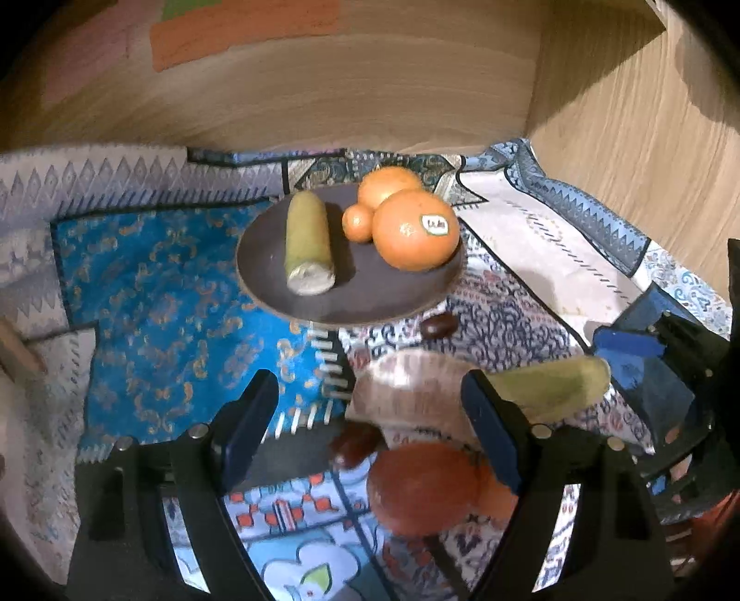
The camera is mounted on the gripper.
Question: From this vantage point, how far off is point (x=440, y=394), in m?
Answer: 0.145 m

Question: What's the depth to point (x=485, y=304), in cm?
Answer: 21.1 cm

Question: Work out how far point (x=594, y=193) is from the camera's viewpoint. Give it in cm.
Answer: 28.7 cm

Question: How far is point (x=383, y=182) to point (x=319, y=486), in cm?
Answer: 23.8 cm

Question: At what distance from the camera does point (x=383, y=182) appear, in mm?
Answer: 242 mm

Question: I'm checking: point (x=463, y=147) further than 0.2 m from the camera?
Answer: Yes

